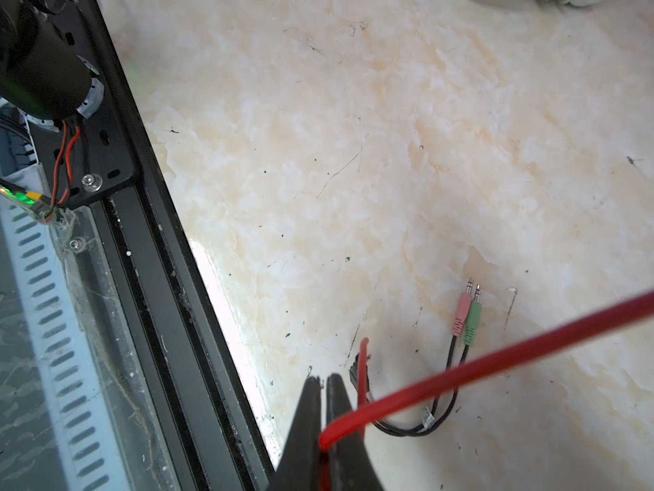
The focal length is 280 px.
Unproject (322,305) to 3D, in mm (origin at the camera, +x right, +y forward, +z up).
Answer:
(-4, 234, -46)

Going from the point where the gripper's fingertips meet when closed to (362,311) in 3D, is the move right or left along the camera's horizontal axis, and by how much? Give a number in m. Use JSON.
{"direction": "right", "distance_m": 0.032}

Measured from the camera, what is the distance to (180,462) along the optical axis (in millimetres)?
208

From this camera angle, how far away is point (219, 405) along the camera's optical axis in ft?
0.724

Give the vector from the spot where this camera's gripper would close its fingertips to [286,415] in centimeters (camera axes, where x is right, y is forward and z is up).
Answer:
(-2.9, 12.2, -7.7)

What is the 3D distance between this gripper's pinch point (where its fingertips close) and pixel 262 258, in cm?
15.5

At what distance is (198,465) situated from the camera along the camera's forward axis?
21.2cm

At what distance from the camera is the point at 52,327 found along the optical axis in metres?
0.217

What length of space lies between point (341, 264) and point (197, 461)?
178 millimetres

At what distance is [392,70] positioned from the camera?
10.89 inches

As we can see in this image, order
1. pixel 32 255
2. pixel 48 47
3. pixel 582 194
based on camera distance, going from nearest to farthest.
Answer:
pixel 48 47 → pixel 32 255 → pixel 582 194

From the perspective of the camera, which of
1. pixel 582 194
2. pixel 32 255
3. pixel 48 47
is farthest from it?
pixel 582 194

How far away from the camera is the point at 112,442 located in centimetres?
20.6

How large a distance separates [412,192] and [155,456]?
28.4cm

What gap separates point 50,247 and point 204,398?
17.4 centimetres

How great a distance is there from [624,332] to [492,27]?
30.4 centimetres

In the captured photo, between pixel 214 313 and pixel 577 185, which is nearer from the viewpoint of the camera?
pixel 214 313

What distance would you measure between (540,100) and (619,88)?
0.291ft

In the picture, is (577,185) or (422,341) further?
(577,185)

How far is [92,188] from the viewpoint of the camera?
0.228 metres

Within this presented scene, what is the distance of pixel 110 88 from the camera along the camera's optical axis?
0.256 m

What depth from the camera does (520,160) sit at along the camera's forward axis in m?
0.265

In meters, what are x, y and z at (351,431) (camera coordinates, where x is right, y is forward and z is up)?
(0.006, 0.070, -0.043)

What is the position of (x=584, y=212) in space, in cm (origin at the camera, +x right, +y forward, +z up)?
(23.9, 25.9, 3.0)

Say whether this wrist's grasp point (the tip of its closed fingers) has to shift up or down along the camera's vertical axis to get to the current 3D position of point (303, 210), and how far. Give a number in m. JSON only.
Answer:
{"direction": "up", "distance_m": 0.076}

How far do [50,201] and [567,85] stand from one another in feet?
1.629
